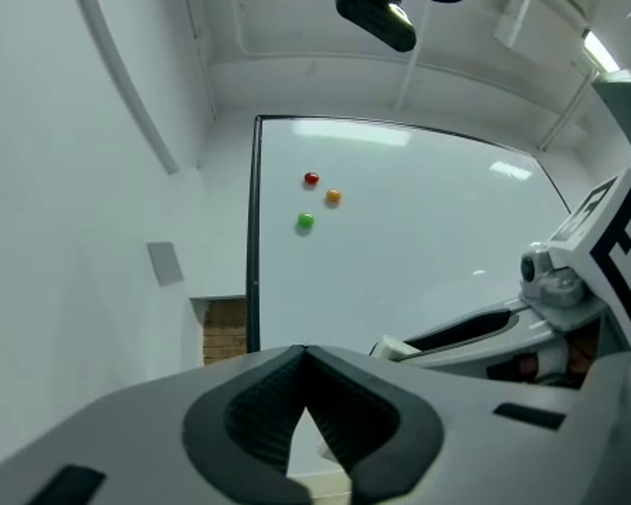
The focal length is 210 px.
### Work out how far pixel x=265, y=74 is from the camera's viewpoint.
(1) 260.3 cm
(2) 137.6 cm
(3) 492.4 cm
(2)

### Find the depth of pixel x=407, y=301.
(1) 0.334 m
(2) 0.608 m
(1)

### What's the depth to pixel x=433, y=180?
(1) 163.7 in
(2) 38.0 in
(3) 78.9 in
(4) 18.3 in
(4)

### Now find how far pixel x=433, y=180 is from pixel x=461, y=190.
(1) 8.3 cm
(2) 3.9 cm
(1)

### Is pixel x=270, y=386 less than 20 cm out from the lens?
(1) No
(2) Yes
(2)

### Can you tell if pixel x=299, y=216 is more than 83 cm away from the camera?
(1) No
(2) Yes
(1)

